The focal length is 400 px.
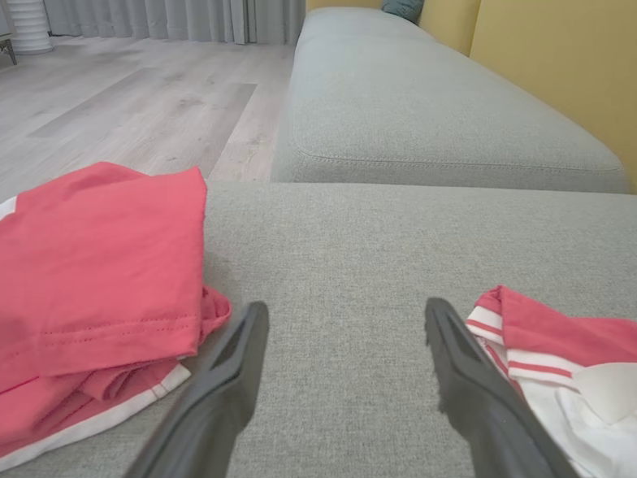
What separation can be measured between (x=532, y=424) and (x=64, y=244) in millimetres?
232

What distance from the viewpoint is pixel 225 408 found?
7.6cm

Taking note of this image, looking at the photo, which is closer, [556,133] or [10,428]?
[10,428]

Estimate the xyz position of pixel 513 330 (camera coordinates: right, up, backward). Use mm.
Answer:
(101, -47, -196)

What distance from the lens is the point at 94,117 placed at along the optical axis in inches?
69.19

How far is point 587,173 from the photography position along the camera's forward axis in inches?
23.21

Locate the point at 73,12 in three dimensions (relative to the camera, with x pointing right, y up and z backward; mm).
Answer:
(-1993, 1841, -3449)

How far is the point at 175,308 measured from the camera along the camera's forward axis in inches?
7.51

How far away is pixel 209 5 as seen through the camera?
339.4 centimetres

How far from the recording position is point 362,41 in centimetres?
133.1

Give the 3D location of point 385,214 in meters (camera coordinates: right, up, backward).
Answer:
(0.060, 0.022, -0.352)

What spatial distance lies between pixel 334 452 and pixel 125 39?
4.046 meters

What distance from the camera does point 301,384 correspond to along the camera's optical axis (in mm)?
197

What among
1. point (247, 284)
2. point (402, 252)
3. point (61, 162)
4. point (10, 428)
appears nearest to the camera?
point (10, 428)

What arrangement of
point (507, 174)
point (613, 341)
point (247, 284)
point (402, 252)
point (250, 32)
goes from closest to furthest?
point (613, 341) < point (247, 284) < point (402, 252) < point (507, 174) < point (250, 32)

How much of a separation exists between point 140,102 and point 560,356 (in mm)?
2144

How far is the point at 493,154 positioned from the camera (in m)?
0.589

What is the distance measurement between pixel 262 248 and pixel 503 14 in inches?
50.71

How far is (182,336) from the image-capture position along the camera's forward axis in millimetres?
184

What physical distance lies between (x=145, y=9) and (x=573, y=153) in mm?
3763

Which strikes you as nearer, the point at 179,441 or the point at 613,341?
the point at 179,441

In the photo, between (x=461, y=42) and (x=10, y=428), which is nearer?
(x=10, y=428)

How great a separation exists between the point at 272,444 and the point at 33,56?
343.3cm
